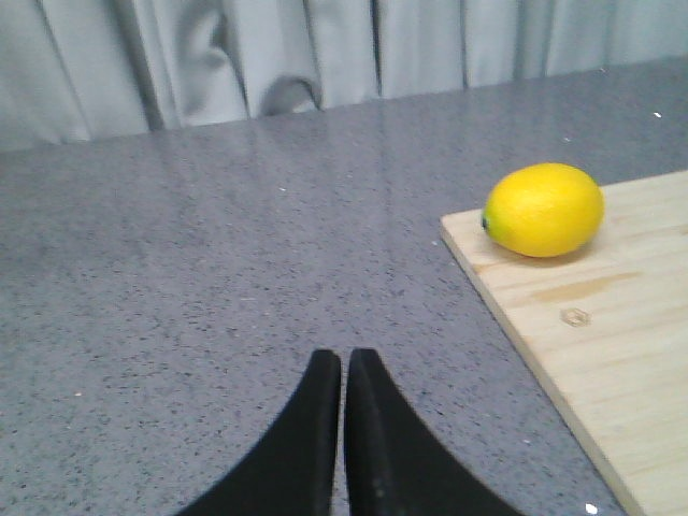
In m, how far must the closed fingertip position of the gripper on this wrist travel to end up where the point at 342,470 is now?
0.017

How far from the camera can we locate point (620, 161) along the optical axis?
543mm

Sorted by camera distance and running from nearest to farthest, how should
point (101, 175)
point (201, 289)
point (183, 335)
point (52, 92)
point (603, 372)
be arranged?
point (603, 372) → point (183, 335) → point (201, 289) → point (101, 175) → point (52, 92)

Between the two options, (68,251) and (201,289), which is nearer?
(201,289)

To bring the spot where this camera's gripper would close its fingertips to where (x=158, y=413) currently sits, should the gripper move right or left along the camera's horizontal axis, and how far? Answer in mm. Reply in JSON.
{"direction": "left", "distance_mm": 114}

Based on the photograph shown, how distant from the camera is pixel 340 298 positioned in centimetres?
40.2

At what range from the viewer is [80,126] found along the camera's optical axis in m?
0.678

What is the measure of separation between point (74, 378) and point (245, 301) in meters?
0.124

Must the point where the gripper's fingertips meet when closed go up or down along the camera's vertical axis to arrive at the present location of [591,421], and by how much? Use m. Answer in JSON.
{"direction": "down", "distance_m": 0.064}

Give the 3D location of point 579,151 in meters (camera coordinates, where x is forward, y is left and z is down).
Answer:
(0.568, -0.250, -0.091)

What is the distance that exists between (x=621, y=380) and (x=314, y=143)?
428 mm

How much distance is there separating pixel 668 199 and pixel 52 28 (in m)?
0.651

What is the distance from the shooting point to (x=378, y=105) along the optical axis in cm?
71.0

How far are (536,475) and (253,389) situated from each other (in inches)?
6.72

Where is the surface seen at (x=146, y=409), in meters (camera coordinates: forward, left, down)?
(0.332, 0.123, 0.107)

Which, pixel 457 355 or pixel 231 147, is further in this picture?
pixel 231 147

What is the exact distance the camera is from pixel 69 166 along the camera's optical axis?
0.629 metres

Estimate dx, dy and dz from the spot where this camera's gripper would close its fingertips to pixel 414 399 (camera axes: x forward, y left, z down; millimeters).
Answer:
(205, -43, 65)

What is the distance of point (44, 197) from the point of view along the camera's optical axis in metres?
0.570

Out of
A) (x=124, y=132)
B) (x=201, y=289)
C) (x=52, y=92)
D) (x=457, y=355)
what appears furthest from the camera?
(x=124, y=132)

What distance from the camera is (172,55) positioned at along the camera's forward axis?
642 mm

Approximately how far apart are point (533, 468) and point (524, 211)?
16.2cm

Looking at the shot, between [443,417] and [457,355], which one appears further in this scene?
[457,355]

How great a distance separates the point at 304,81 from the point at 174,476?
52.1 cm

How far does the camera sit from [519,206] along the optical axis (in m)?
0.362

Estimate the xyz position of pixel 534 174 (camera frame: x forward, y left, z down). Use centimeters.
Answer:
(37.2, -13.3, -4.3)

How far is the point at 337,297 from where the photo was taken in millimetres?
402
